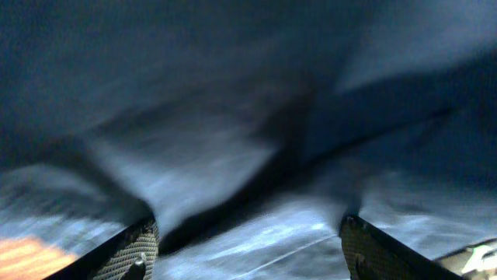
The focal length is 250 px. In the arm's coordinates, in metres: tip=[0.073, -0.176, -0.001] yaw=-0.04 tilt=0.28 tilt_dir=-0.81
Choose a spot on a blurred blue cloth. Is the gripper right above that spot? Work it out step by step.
Blurred blue cloth: at (232, 116)
Going straight down, the gripper lands at: (247, 225)
Gap right in the image ≈ -0.003 m
Gap up in the image ≈ 0.046 m
Image right, in the arm's axes = (cos(yaw), sin(yaw)) = (cos(-0.04), sin(-0.04)) = (0.999, -0.040)
Image up, in the arm's axes = (-sin(yaw), cos(yaw)) = (0.040, 0.999)
Move = gap right × image right + gap up × image up = -0.003 × (0.999, -0.040) + 0.046 × (0.040, 0.999) = (-0.001, 0.046) m
Goal = tip + move = (0.073, -0.176) + (-0.001, 0.046) = (0.072, -0.130) m
Distance to move = √((-0.001)² + 0.046²) = 0.046 m
Lined up (within 0.02 m)? 0.046 ≥ 0.02, so no
